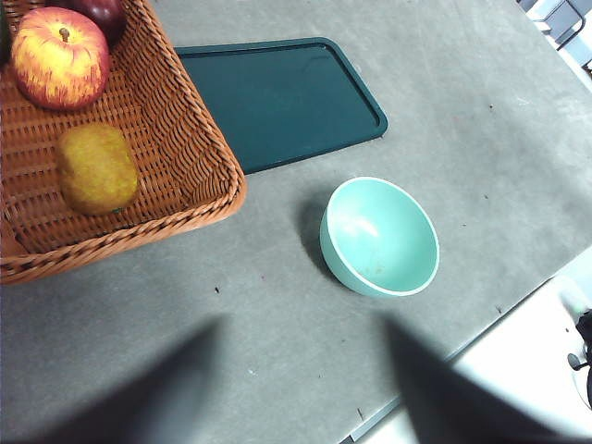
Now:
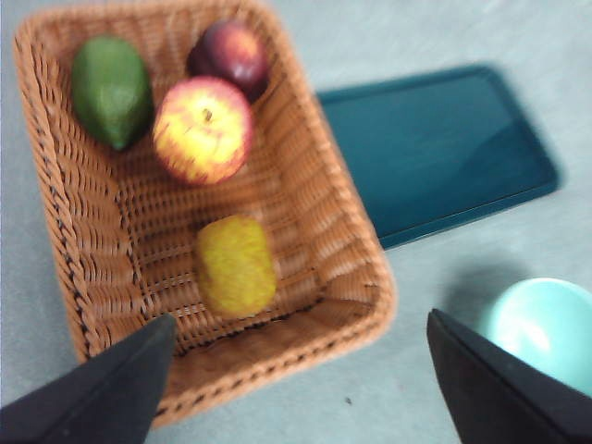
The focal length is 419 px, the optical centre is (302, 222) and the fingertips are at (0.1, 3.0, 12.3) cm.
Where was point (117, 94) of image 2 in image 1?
out of view
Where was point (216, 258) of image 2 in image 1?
[77, 152]
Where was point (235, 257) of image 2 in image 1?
[96, 151]
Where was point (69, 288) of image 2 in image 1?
out of view
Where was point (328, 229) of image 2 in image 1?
[187, 143]
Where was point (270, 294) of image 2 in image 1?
[132, 187]
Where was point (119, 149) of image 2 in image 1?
out of view
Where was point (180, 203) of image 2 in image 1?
[43, 129]
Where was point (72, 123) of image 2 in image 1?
out of view
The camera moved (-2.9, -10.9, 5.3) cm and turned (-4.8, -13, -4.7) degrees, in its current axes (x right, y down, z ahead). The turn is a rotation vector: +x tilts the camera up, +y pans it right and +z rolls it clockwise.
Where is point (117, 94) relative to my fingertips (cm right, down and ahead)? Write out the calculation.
Same point in image 1: out of view, so can't triangulate
Depth by eye ≈ 29.1 cm
Right of the camera = (x - centre x) · depth / focal length = (117 - 302) · 29.1 / 419 = -12.8 cm
Down from the camera = (y - centre y) · depth / focal length = (94 - 222) · 29.1 / 419 = -8.9 cm
Offset = (right, down, depth) - fingertips = (-12.8, -8.9, 29.1) - (0.1, 3.0, 12.3) = (-12.9, -11.9, 16.8) cm
Between the fingers? no
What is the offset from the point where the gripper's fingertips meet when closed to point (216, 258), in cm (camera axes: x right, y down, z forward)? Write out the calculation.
Same point in image 1: (77, 152)
Lens distortion: small
Corrected for the turn = (77, 152) rotated by (4.8, 13, 4.7) degrees = (192, 110)
Disparity in y = 110 - 258 = -148 px
Pixels from centre = 110 - 222 = -112 px
Depth = (focal length · move down - pixels from centre · move ahead) / disparity = (419 · (-10.9) - (-112) · 5.3) / (-148) = (-4567.1 - (-593.6)) / (-148) = -3973.5 / (-148) = 26.8 cm
Right of the camera = (x - centre x) · depth / focal length = (216 - 302) · 26.8 / 419 = -5.5 cm
Down from the camera = (y - centre y) · depth / focal length = (258 - 222) · 26.8 / 419 = 2.3 cm
Offset = (right, down, depth) - fingertips = (-5.5, 2.3, 26.8) - (0.1, 3.0, 12.3) = (-5.6, -0.7, 14.5) cm
Between the fingers? no
